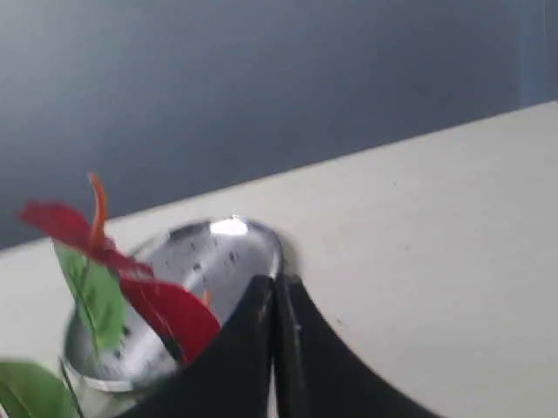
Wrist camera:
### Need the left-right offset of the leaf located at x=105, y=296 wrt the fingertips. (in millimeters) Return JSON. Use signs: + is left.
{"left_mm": 134}

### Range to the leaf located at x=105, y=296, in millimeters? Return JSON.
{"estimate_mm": 345}

